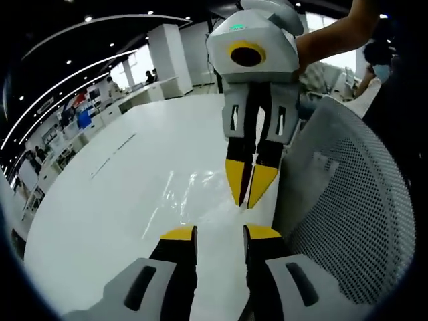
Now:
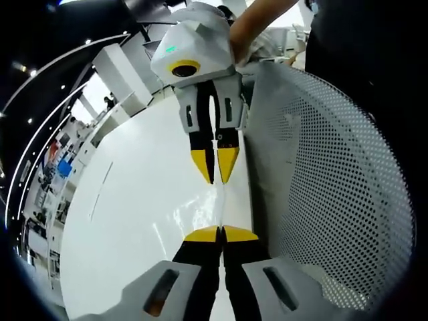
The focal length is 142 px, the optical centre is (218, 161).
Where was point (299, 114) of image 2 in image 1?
[344, 155]
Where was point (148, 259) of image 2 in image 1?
[137, 243]
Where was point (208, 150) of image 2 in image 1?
moved
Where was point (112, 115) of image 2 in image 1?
[148, 90]
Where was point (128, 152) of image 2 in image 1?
[154, 130]
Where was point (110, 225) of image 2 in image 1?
[109, 192]
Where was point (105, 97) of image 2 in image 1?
[148, 71]
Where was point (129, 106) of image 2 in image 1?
[167, 89]
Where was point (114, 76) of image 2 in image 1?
[162, 55]
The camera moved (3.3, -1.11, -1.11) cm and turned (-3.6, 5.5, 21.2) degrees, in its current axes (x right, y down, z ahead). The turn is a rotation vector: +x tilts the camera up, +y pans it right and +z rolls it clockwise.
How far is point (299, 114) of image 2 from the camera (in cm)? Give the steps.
In image 1: (344, 155)
Lens distortion: too large to triangulate
Depth by eye ≈ 14.5 cm
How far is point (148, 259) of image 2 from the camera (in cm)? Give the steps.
In image 1: (137, 243)
Lens distortion: too large to triangulate
Depth by eye ≈ 20.1 cm
